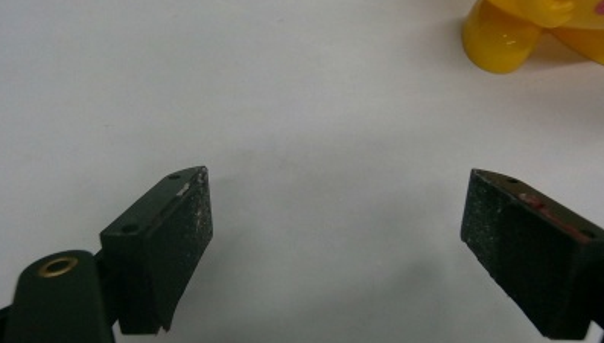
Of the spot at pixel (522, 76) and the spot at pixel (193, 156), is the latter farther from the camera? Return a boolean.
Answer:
false
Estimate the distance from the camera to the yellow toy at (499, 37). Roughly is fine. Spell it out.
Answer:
one hundred forty-four millimetres
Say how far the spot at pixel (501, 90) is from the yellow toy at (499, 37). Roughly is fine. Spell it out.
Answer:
twenty-three millimetres
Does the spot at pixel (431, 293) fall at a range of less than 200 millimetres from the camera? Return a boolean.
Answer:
true
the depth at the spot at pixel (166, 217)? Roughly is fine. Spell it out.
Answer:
seventy-one millimetres
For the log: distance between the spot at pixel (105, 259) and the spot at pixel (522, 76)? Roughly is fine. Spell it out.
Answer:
one hundred seventy-nine millimetres
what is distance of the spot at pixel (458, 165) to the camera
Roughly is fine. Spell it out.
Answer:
one hundred twenty-nine millimetres
